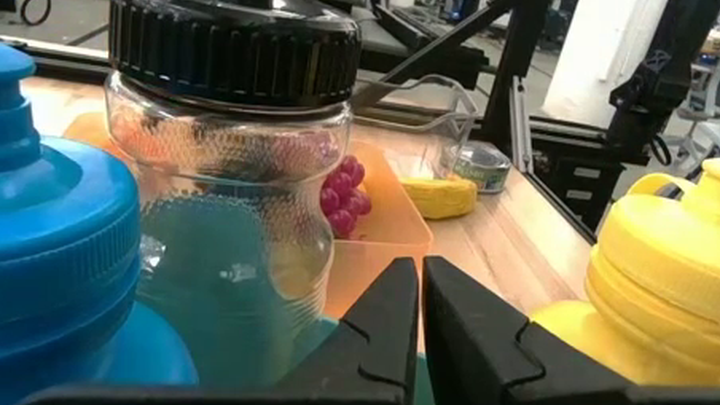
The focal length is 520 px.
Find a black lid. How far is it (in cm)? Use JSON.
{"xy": [222, 39], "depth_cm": 11.7}
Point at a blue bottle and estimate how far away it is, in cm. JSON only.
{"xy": [3, 316], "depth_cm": 7.7}
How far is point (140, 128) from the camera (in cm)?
13.0
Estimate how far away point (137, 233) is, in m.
0.10
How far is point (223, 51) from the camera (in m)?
0.12
